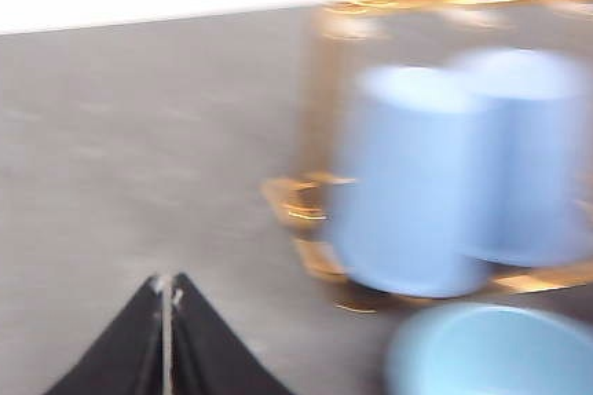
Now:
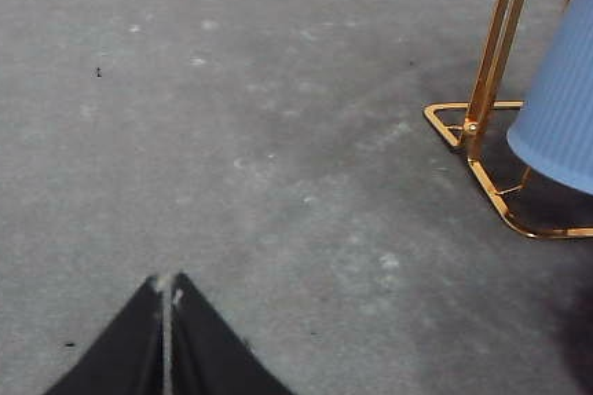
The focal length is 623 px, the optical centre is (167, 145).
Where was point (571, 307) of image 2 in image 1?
[376, 371]
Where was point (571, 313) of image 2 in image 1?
[376, 376]
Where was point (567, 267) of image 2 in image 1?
[375, 335]
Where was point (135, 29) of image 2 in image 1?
[26, 118]
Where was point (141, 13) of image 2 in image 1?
[34, 98]
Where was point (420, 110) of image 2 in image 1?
[273, 190]
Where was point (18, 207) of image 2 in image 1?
out of view
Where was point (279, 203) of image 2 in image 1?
hidden
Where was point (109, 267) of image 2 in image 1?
[22, 383]
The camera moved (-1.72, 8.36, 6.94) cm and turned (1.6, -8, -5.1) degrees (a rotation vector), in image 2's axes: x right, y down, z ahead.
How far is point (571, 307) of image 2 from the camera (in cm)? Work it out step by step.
In image 1: (376, 371)
Lens distortion: small
Corrected for the turn = (376, 371) rotated by (-1.6, 8, 5.1) degrees = (457, 428)
Shift in y = 428 - 307 = 121 px
Pixels from centre = 428 - 145 = 283 px
Depth = (focal length · move down - pixels from centre · move ahead) / shift = (623 · 8.36 - 283 · 6.94) / 121 = (5208.28 - 1964.02) / 121 = 3244.26 / 121 = 26.8 cm
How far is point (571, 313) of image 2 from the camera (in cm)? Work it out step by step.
In image 1: (376, 376)
Lens distortion: small
Corrected for the turn = (376, 376) rotated by (-1.6, 8, 5.1) degrees = (457, 433)
Shift in y = 433 - 313 = 120 px
Pixels from centre = 433 - 145 = 288 px
Depth = (focal length · move down - pixels from centre · move ahead) / shift = (623 · 8.36 - 288 · 6.94) / 120 = (5208.28 - 1998.72) / 120 = 3209.56 / 120 = 26.7 cm
